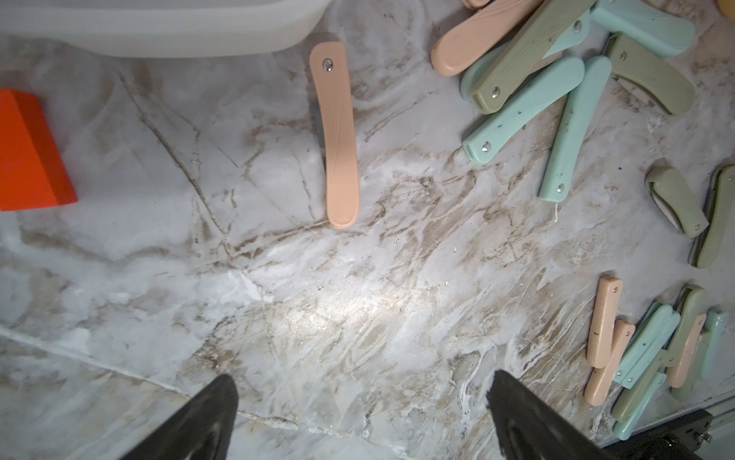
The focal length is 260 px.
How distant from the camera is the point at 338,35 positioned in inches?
5.85

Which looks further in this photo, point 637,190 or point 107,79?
point 637,190

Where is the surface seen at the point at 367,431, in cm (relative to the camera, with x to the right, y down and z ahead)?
(0.4, 16.5, 23.6)

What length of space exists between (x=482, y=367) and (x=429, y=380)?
0.182ft

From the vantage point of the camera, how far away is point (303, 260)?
0.179 metres

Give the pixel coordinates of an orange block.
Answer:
[28, 151]

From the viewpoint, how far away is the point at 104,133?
5.35 inches

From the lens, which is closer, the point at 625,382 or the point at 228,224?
the point at 228,224

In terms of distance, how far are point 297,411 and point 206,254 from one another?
0.141m

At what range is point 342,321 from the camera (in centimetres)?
19.9

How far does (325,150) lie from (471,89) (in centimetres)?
9.8

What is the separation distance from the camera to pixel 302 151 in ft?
0.527

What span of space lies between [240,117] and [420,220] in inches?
5.18

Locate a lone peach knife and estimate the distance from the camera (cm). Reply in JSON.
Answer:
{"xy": [338, 135], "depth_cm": 15.3}

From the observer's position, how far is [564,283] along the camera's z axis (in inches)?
9.55

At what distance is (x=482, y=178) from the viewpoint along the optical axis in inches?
7.63

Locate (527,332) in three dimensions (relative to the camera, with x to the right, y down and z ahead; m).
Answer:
(0.159, 0.084, 0.249)

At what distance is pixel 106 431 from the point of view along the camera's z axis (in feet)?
0.590

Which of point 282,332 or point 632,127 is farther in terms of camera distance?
point 632,127
